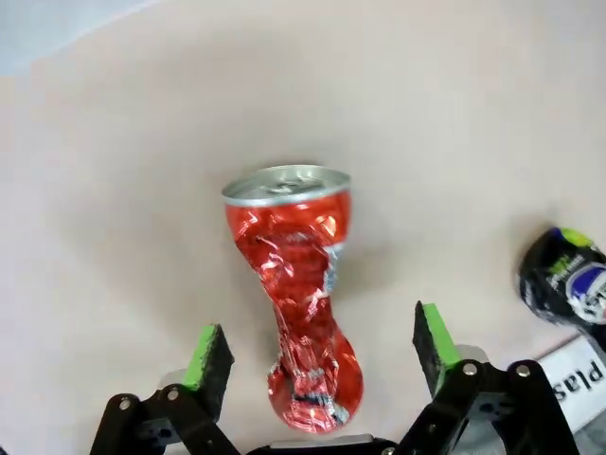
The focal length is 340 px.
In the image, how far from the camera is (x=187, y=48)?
0.434ft

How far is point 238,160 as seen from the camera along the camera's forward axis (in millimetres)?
152

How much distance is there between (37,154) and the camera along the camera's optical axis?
0.13 m

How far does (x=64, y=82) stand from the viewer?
126mm

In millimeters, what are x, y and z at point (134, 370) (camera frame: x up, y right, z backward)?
(-83, -101, -179)

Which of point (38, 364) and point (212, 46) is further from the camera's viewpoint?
point (38, 364)

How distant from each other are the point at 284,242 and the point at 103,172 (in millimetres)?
97

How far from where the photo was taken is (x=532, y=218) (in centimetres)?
18.5

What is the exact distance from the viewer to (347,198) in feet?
0.40

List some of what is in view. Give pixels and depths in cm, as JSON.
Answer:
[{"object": "red crushed can", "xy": [294, 283], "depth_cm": 12.4}]

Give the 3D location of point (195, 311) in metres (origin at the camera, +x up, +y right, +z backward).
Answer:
(-0.041, -0.057, -0.172)

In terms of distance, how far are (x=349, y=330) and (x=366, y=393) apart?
5.7 cm

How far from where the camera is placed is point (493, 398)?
0.08 m

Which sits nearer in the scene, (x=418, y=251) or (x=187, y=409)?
(x=187, y=409)

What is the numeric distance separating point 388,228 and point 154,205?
11.6cm

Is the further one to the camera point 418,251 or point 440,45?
point 418,251

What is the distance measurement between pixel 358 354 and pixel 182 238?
12.1cm

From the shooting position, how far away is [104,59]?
126 millimetres
